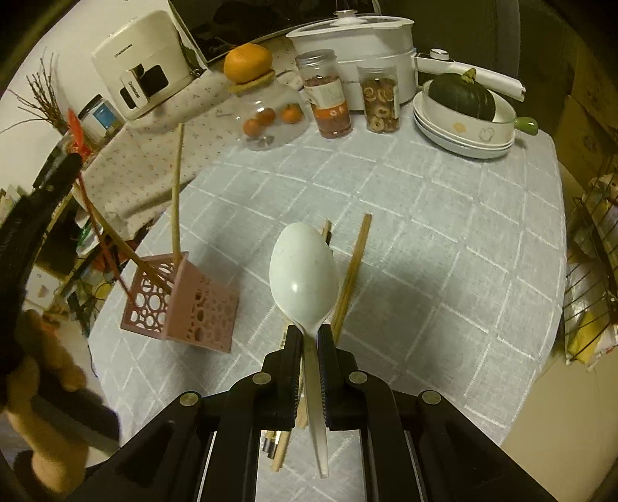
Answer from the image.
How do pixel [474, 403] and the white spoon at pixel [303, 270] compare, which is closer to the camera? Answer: white spoon at pixel [303, 270]
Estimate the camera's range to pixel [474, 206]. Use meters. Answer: 0.230
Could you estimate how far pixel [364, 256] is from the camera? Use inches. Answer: 9.6
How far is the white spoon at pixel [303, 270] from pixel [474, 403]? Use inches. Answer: 7.7
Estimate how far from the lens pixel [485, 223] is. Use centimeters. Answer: 21.7
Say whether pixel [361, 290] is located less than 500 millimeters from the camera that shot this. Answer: yes
